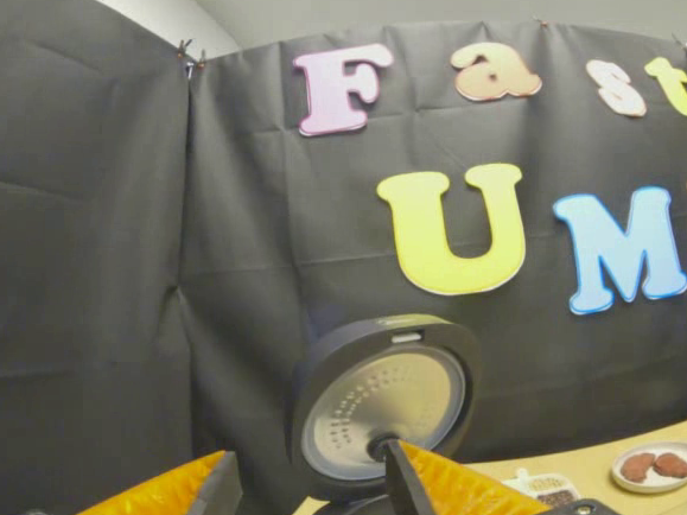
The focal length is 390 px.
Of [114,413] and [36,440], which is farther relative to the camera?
[114,413]

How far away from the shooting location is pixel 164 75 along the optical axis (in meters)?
1.007

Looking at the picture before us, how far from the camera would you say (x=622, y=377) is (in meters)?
0.721

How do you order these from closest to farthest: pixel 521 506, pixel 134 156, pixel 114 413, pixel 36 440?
pixel 521 506
pixel 36 440
pixel 114 413
pixel 134 156

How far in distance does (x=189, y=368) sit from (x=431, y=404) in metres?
0.714

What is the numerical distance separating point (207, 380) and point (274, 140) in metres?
0.763

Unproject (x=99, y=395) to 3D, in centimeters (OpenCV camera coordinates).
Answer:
(-50.7, 33.3, 62.3)

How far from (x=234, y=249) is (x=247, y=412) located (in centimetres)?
48.0

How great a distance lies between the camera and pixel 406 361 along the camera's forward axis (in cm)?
38.7

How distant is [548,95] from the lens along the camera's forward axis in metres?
0.889

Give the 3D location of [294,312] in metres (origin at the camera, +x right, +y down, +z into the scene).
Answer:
(-0.116, 0.151, 0.892)

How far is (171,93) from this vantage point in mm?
1029

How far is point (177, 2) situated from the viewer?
1847mm

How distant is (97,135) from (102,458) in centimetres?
85.7

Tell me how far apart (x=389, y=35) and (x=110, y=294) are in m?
1.192

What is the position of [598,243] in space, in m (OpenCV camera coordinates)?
(0.643, -0.040, 0.793)

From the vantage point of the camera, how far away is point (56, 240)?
23.96 inches

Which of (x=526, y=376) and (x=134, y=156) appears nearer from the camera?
(x=526, y=376)

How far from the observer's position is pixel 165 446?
2.443 ft

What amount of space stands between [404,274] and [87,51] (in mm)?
1073

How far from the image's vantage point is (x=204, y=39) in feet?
7.282

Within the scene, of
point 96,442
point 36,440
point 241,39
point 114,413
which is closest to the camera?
point 36,440

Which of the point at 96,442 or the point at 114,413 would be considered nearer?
the point at 96,442
